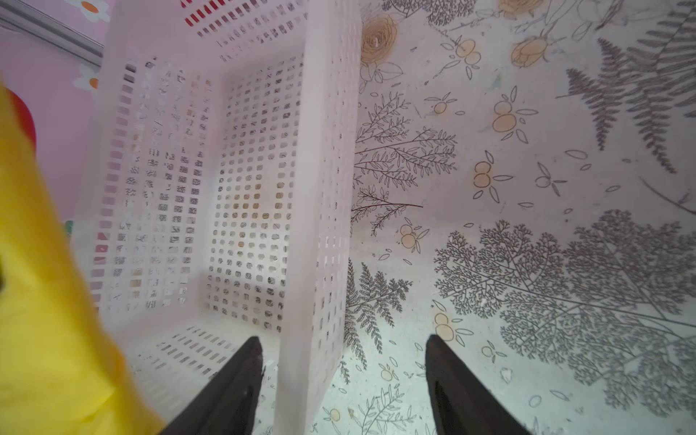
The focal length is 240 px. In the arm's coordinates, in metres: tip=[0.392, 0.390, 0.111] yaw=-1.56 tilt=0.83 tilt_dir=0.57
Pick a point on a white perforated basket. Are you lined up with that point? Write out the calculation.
White perforated basket: at (211, 234)
Where the gripper would land if it went straight down: (407, 312)
Gap right in the image ≈ -0.225 m
Gap up in the image ≈ 0.065 m
Image right, in the arm's axes = (cos(yaw), sin(yaw)) = (cos(-1.56), sin(-1.56)) = (0.011, -1.000)
Image up, in the arm's axes = (-sin(yaw), cos(yaw)) = (1.000, 0.011)
Move = gap right × image right + gap up × image up = -0.225 × (0.011, -1.000) + 0.065 × (1.000, 0.011) = (0.063, 0.226) m
Goal = tip + move = (0.392, 0.390) + (0.063, 0.226) = (0.455, 0.616) m
Length of the move = √(0.063² + 0.226²) = 0.235 m
Lined up (within 0.02 m)? 0.235 ≥ 0.02, so no
